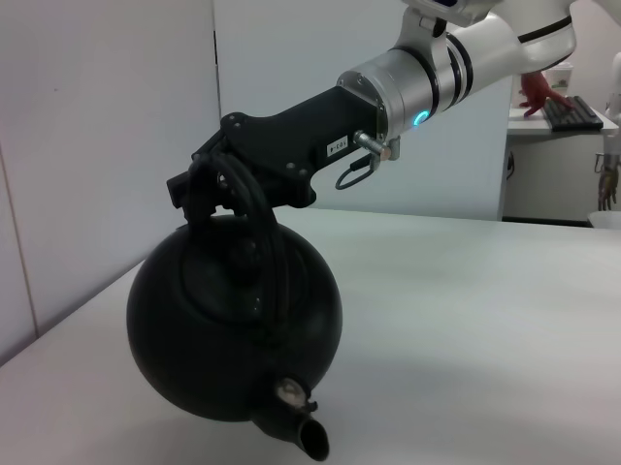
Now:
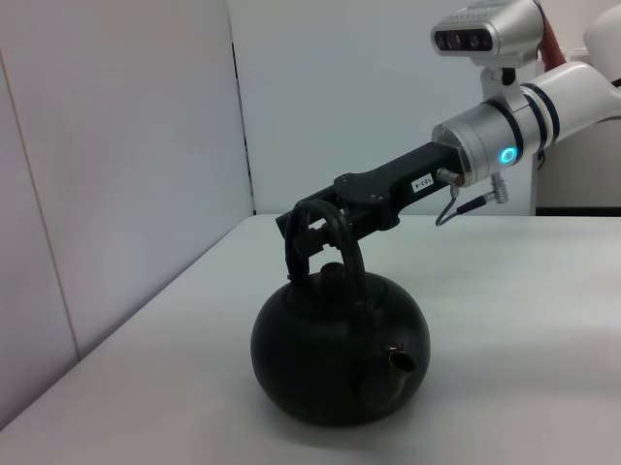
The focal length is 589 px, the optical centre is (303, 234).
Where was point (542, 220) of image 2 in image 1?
[504, 225]
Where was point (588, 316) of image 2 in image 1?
[538, 319]
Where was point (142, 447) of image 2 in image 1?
[94, 422]
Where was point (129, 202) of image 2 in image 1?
[97, 180]
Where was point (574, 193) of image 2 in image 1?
[540, 204]
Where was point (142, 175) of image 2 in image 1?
[112, 154]
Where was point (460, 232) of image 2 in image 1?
[424, 233]
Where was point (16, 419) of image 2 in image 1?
out of view
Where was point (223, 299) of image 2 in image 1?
hidden
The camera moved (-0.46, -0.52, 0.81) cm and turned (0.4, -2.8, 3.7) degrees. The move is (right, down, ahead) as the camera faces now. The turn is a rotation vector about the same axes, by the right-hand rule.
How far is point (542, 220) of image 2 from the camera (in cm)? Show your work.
Match in image 1: (504, 225)
Lens distortion: small
Corrected for the turn = (504, 225) rotated by (-0.4, 2.8, -3.7) degrees = (536, 215)
Shift in x = 536 - 542 = -6 px, too small to triangulate
Depth by eye: about 76.8 cm
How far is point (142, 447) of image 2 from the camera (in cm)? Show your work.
Match in image 1: (94, 422)
Lens distortion: small
Corrected for the turn = (94, 422) rotated by (-0.4, 2.8, -3.7) degrees = (138, 436)
Shift in y = 436 - 447 = -11 px
Pixels from centre = 436 - 234 = 202 px
Depth = (focal length * move down - pixels from centre * move ahead) / shift = (589 * (-0.52) - 202 * 0.81) / (-11) = (-306.28 - 163.62) / (-11) = -469.9 / (-11) = 42.7 cm
